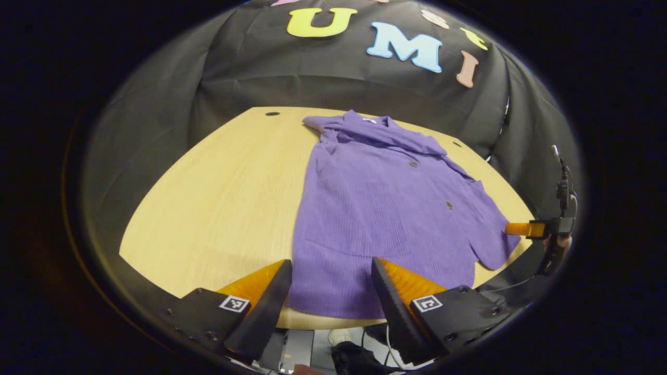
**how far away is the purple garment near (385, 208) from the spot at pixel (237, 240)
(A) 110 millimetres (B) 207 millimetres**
B

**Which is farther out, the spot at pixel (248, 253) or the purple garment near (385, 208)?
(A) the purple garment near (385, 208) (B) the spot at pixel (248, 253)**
A

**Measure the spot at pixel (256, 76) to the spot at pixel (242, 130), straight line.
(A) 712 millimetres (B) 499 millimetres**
B

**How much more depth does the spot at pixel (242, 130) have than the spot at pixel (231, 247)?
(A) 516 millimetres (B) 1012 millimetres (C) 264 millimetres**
C

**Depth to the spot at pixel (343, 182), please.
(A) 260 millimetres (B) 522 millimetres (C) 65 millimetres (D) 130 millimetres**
A

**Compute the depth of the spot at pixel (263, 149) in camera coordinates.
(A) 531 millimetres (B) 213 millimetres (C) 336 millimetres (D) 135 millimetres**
C

